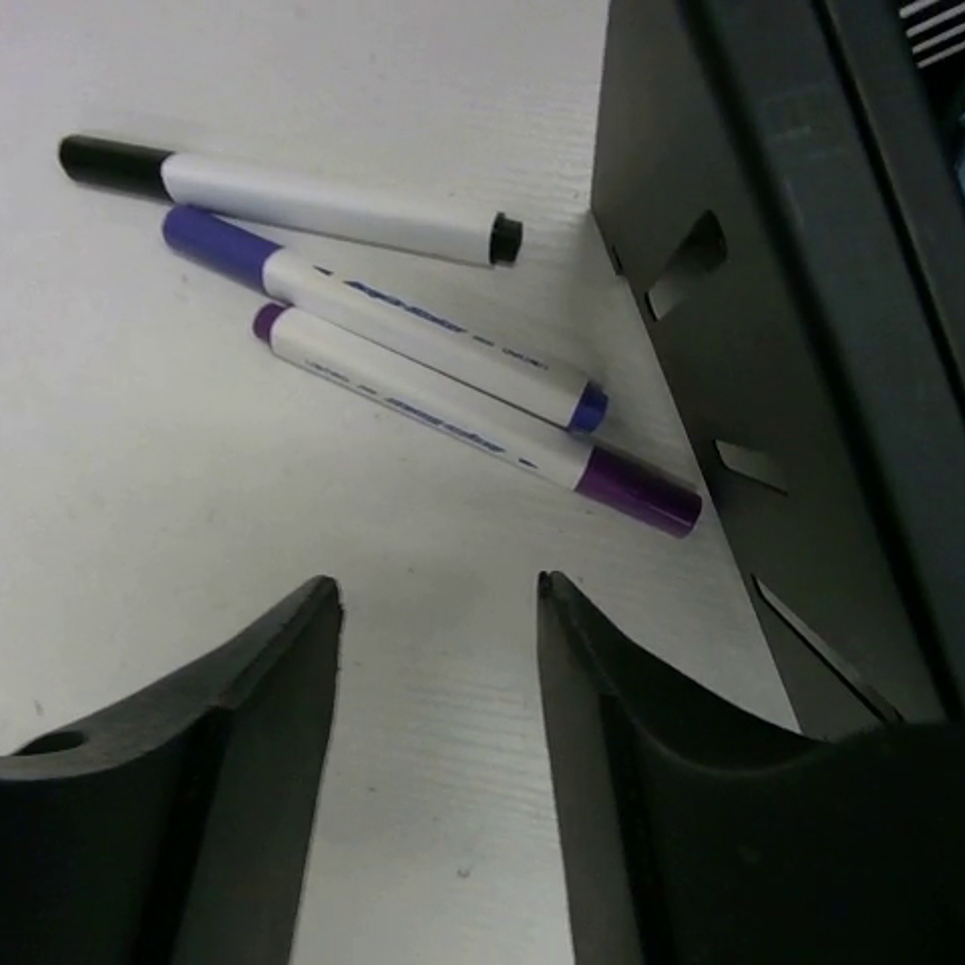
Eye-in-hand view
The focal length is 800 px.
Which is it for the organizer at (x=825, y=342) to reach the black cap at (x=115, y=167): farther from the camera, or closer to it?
farther
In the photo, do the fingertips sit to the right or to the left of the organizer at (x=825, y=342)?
left
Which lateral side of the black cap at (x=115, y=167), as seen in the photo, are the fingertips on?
right
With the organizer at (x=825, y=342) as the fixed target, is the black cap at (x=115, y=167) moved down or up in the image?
down
